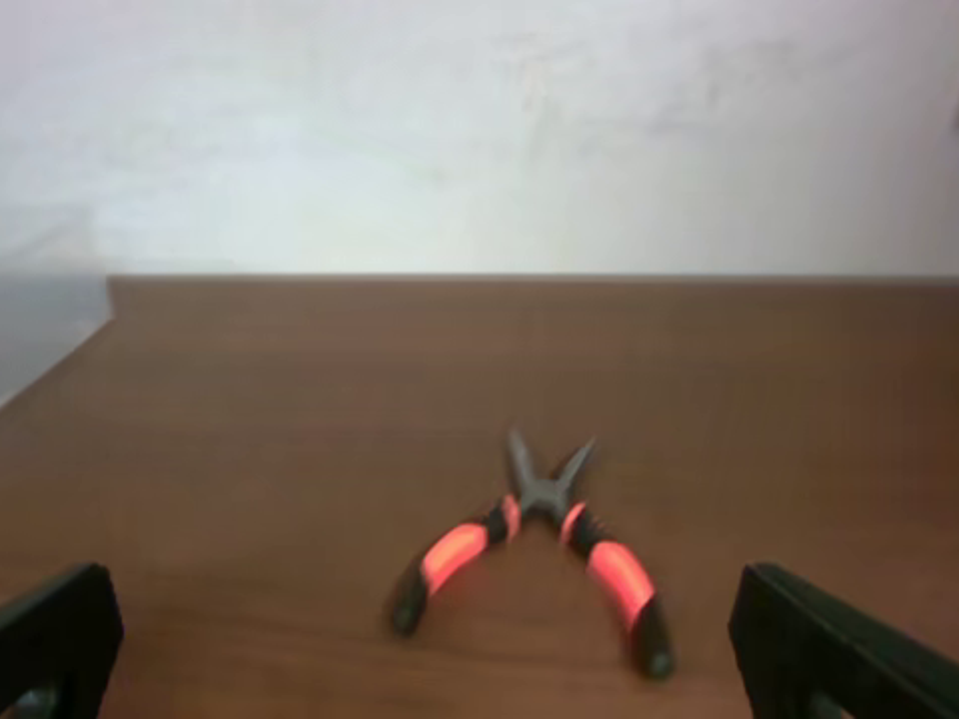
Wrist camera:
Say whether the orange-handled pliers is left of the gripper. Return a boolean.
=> False
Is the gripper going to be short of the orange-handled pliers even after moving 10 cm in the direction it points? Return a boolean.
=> True
